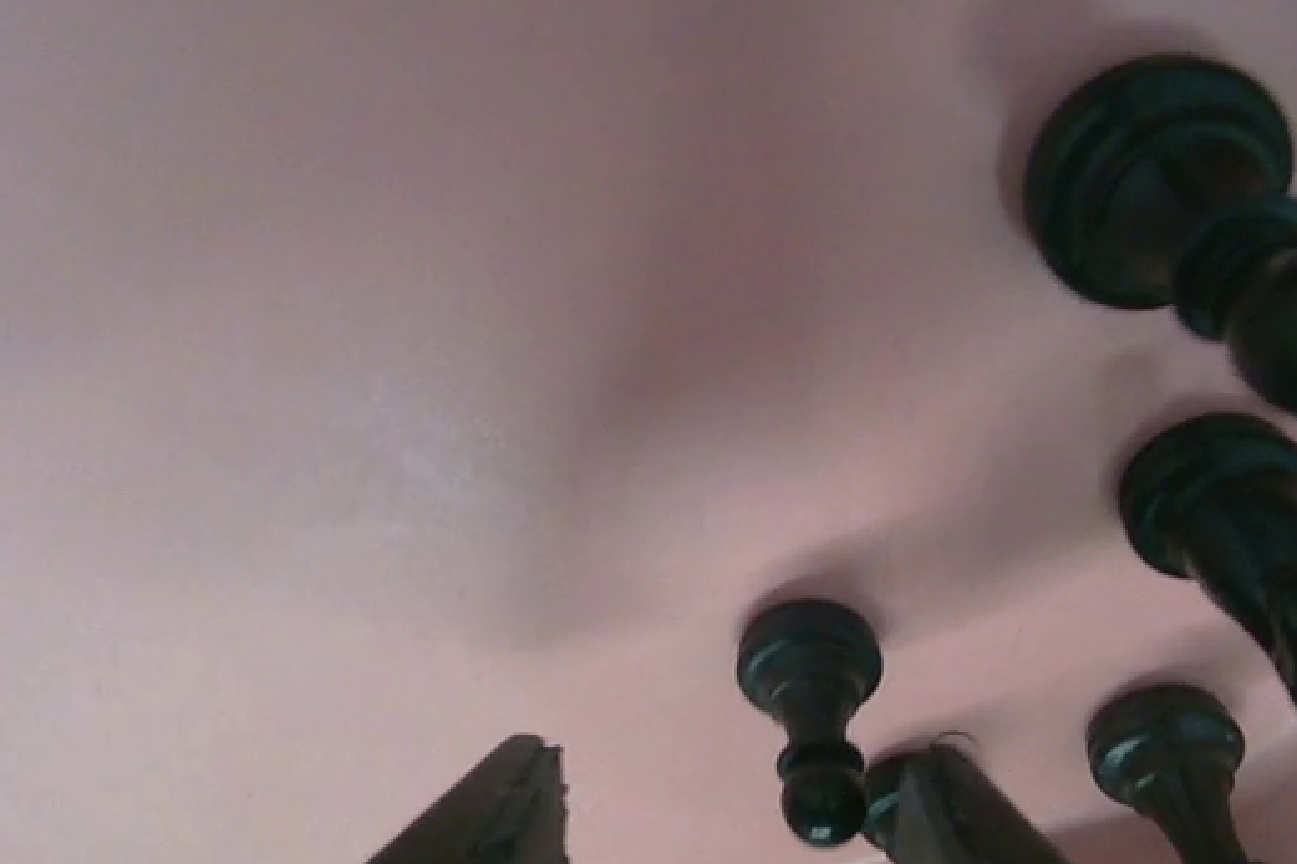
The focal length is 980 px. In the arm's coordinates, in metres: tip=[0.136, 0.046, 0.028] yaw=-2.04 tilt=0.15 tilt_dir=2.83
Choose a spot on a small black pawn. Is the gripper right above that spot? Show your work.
Small black pawn: at (810, 708)
Spot straight below the gripper: (739, 701)
Gap right in the picture ≈ 0.007 m
Gap up in the picture ≈ 0.004 m
Picture right, in the arm's axes = (cos(yaw), sin(yaw)) = (cos(-2.04), sin(-2.04)) = (-0.452, -0.892)
Picture up, in the arm's axes = (-sin(yaw), cos(yaw)) = (0.892, -0.452)
Move = gap right * picture right + gap up * picture up = 0.007 * (-0.452, -0.892) + 0.004 * (0.892, -0.452) = (0.000, -0.008) m
Target = tip + move = (0.136, 0.046) + (0.000, -0.008) = (0.136, 0.038) m
Distance to move = sqrt(0.000^2 + (-0.008)^2) = 0.008 m
Lined up (within 0.02 m)? 0.008 < 0.02, so yes
